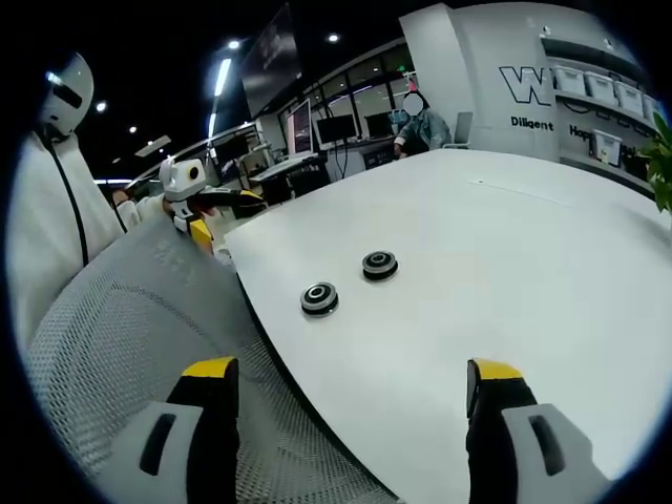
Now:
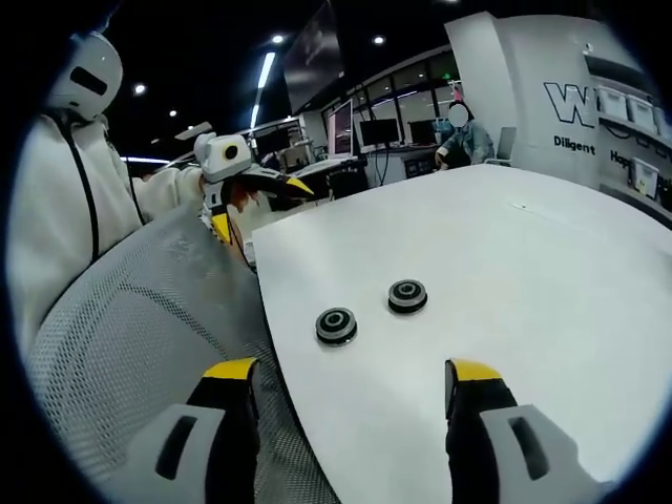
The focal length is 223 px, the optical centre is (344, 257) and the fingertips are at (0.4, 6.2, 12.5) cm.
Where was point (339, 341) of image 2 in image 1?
[322, 311]
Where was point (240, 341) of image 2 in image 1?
[230, 331]
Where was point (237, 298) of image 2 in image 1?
[220, 293]
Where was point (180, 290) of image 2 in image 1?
[167, 287]
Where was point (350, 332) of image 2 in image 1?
[332, 302]
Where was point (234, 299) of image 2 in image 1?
[218, 294]
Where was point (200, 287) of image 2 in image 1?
[185, 284]
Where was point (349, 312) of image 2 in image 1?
[329, 285]
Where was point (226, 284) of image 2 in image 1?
[208, 281]
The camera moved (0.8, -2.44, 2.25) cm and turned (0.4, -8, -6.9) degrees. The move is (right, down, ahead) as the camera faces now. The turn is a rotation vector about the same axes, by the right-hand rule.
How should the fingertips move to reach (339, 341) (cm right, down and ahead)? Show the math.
In image 1: (322, 311)
Lens distortion: too large to triangulate
Estimated depth ≈ 20.8 cm
Right of the camera ≈ -0.5 cm
Down from the camera ≈ 8.2 cm
Offset = (right, down, depth) − fingertips = (-0.5, 8.2, 20.8) − (0.4, 6.2, 12.5) = (-0.9, 2.0, 8.3) cm
Between the fingers? no
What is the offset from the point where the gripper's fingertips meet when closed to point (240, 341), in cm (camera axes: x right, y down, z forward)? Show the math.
In image 1: (230, 331)
Lens distortion: too large to triangulate
Estimated depth ≈ 23.0 cm
Right of the camera ≈ -12.3 cm
Down from the camera ≈ 9.9 cm
Offset = (right, down, depth) − fingertips = (-12.3, 9.9, 23.0) − (0.4, 6.2, 12.5) = (-12.7, 3.7, 10.5) cm
Between the fingers? no
